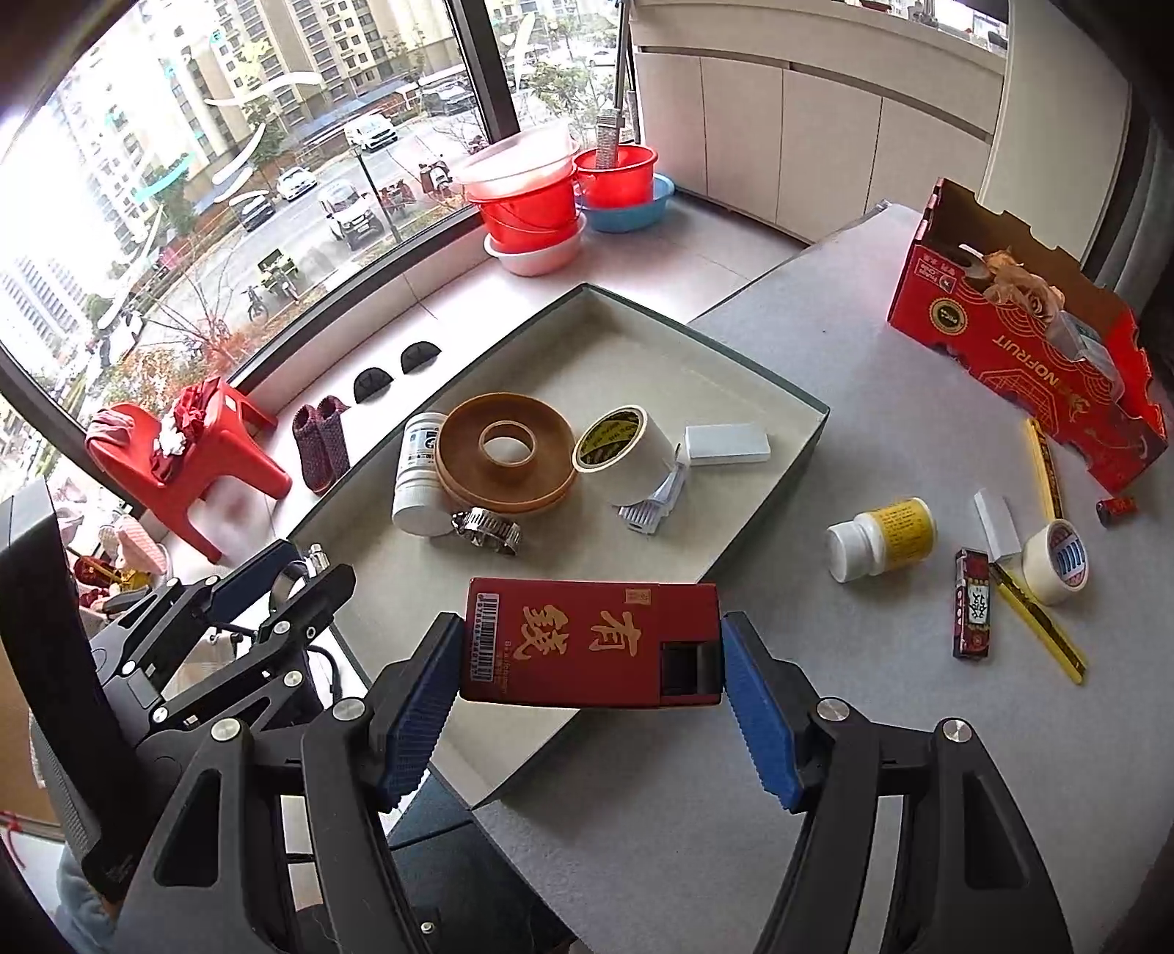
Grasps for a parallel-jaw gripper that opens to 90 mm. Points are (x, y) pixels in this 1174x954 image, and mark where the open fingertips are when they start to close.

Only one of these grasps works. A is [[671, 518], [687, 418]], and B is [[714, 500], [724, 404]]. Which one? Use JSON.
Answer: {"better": "B", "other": "slips"}

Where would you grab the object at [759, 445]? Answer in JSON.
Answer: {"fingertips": [[721, 419], [732, 480]]}

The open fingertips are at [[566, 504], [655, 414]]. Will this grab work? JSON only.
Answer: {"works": true}

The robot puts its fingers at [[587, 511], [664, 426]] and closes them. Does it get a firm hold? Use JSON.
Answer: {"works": true}

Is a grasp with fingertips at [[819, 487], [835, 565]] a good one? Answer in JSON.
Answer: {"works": false, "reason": "finger_hits_object"}

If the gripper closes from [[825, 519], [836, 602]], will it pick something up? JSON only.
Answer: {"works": true}

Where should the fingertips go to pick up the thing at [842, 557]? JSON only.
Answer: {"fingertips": [[858, 506], [889, 594]]}

